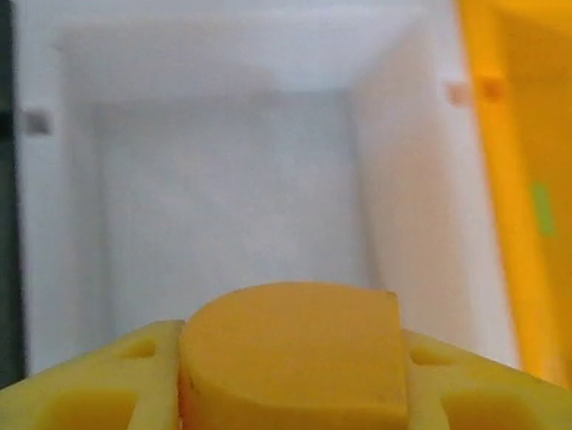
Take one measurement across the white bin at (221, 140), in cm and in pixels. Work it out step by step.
True span ~ 11.9 cm
Edge pixels: (19, 184), (482, 171)
Span in pixels = sqrt((482 - 19)**2 + (184 - 171)**2) = 463 px
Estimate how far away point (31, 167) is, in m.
0.14
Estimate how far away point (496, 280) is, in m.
0.15
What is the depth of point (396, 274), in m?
0.20
